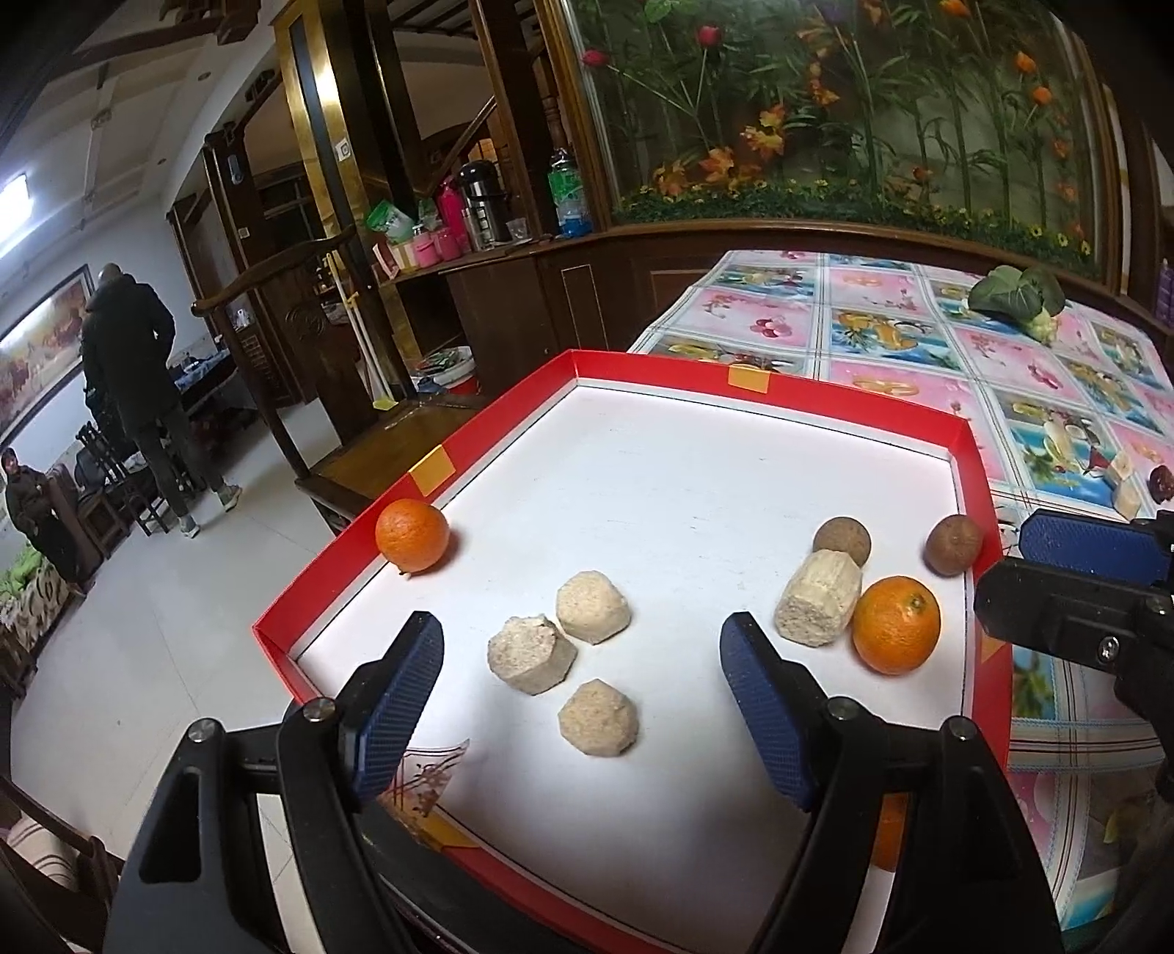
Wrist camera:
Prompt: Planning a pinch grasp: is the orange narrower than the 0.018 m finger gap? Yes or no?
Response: No.

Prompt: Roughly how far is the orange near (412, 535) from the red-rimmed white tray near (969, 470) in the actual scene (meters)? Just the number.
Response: 0.262

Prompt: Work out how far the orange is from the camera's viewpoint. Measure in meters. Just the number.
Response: 0.182

